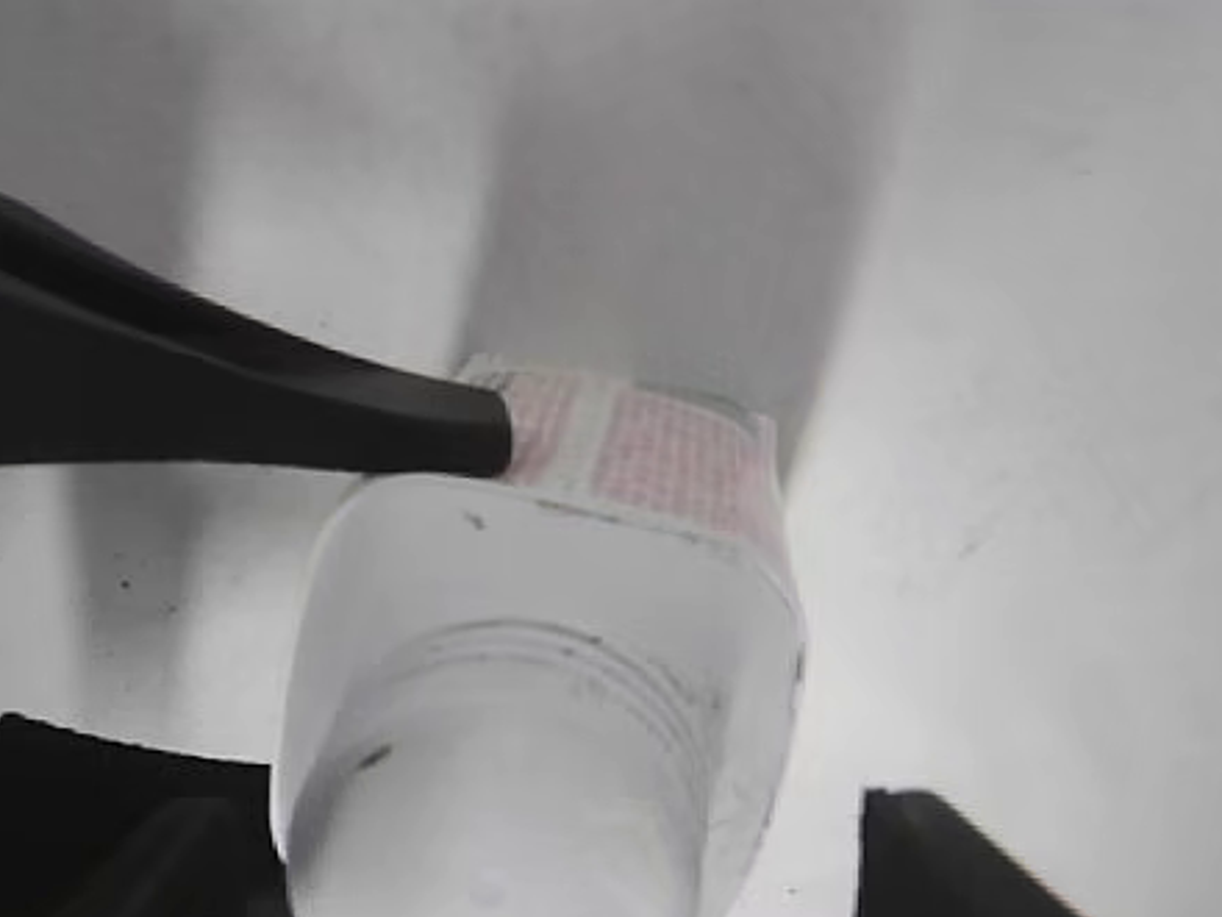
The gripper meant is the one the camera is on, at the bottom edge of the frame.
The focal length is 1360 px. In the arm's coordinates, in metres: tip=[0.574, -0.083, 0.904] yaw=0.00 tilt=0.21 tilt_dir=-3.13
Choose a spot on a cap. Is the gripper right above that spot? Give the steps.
Cap: pixel (506, 882)
Going straight down, the gripper lands at: (560, 870)
Offset right in the picture ≈ -0.005 m
Offset up in the picture ≈ -0.002 m
Picture right, in the arm's axes = (cos(yaw), sin(yaw)) = (cos(0.00), sin(0.00)) = (1.000, 0.000)
Picture up, in the arm's axes = (-sin(yaw), cos(yaw)) = (0.000, 1.000)
Move = offset right × picture right + offset up × picture up = -0.005 × (1.000, 0.000) + (-0.002) × (0.000, 1.000) = (-0.005, -0.002) m
New position = tip + move = (0.574, -0.083) + (-0.005, -0.002) = (0.569, -0.085) m
Length of the move = √((-0.005)² + (-0.002)²) = 0.005 m
Lined up (within 0.02 m)? 0.005 < 0.02, so yes
